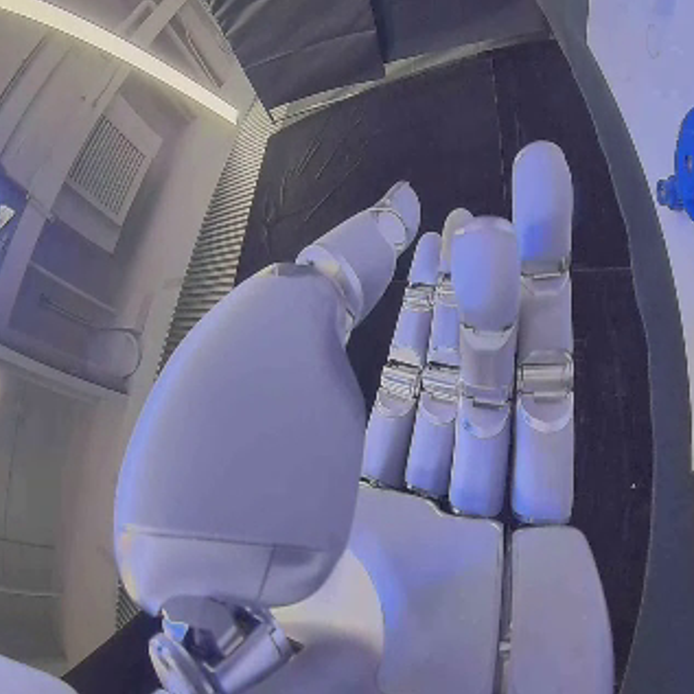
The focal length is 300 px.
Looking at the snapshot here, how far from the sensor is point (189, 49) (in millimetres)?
1824

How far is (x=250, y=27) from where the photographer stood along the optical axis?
0.922 metres

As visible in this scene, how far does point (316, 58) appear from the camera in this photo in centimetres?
101.4

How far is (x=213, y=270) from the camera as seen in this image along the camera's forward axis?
4.332ft

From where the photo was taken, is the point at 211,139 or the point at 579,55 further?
the point at 211,139

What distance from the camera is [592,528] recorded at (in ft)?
1.462

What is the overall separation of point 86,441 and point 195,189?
1587 mm

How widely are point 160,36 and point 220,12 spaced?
142.0 centimetres

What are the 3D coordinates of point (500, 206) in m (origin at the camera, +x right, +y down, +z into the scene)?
(0.408, -0.290, 0.688)

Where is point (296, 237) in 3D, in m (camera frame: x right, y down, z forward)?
(-0.185, -0.320, 1.046)

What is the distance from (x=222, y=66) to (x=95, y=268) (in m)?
1.911

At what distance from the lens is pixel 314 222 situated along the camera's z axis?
101.8cm

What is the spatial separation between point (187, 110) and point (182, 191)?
916 millimetres

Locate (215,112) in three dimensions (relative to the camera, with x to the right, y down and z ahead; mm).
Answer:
(-897, -1251, 1635)

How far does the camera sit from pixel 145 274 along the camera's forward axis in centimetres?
177.0

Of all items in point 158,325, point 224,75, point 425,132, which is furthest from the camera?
point 224,75

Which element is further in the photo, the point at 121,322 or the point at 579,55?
the point at 121,322

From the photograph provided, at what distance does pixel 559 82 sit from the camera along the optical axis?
632 millimetres

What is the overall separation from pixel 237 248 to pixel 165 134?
174.7 cm

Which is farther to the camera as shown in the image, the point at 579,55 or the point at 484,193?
the point at 484,193

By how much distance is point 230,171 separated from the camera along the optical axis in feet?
4.907

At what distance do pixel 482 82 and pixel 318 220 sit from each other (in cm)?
70.2

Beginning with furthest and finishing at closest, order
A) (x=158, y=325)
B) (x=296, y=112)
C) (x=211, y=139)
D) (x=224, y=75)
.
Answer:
(x=224, y=75)
(x=211, y=139)
(x=158, y=325)
(x=296, y=112)
